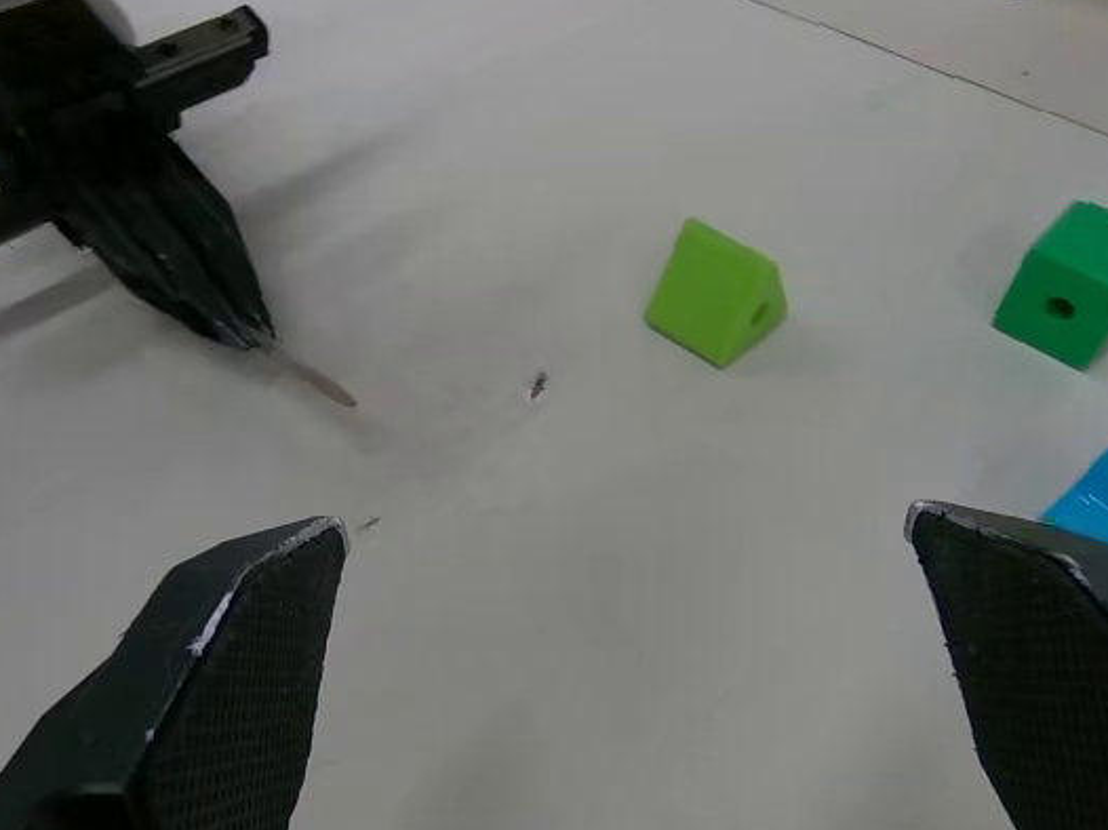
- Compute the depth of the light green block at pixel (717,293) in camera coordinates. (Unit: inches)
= 8.8
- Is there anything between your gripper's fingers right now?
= No, my gripper is open and isn't holding anything.
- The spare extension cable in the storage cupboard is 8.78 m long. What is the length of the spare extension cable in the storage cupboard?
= The spare extension cable is 8.78 m long.
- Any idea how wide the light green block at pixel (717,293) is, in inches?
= 1.4
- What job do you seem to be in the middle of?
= I seem to be getting ready to pick up or sort coloured objects on a table.
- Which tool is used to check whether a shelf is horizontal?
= A spirit level
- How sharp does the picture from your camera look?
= Slightly soft, but clear enough
